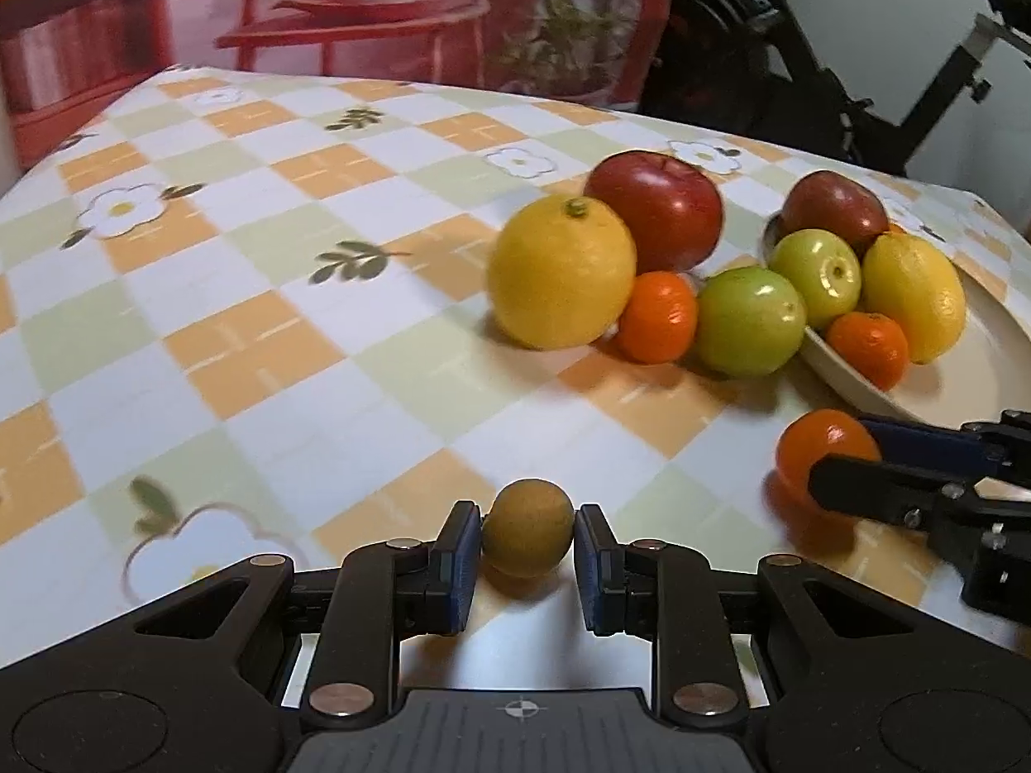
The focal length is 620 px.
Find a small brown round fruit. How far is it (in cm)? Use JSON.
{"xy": [528, 538], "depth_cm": 14.6}
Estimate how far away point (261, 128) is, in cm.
36.2
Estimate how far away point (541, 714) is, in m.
0.060
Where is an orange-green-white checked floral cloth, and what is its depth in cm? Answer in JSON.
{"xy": [222, 342], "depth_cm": 22.2}
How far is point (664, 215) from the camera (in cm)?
25.1
